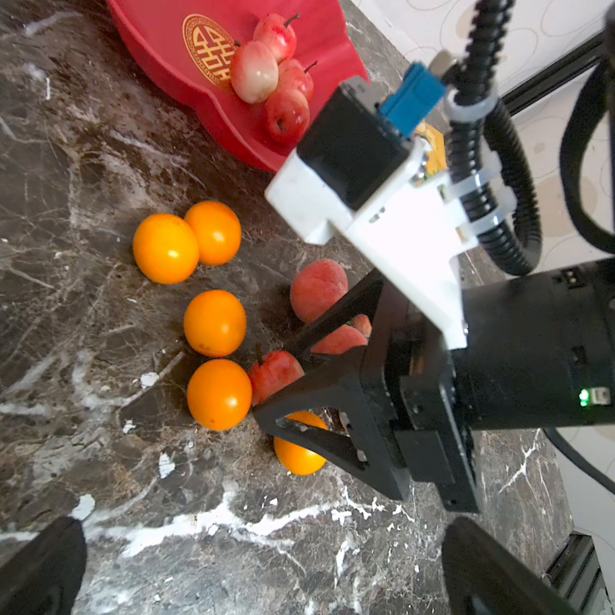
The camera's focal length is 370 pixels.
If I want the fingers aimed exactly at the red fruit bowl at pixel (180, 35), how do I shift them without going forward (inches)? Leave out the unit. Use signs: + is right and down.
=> (-2.2, -5.6)
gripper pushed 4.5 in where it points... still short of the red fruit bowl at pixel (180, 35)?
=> Yes
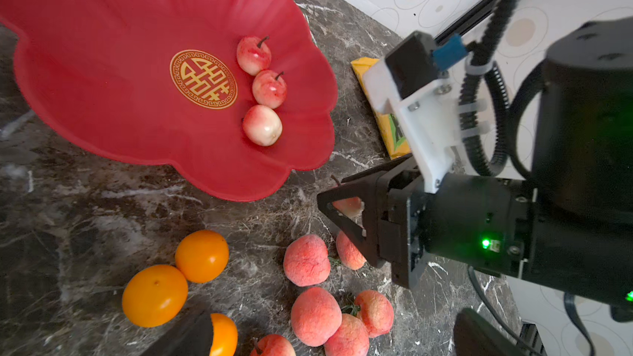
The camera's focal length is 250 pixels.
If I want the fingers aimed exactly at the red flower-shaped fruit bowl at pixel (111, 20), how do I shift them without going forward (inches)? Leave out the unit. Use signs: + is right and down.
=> (-6.8, -4.1)
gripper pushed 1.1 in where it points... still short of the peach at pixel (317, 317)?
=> Yes
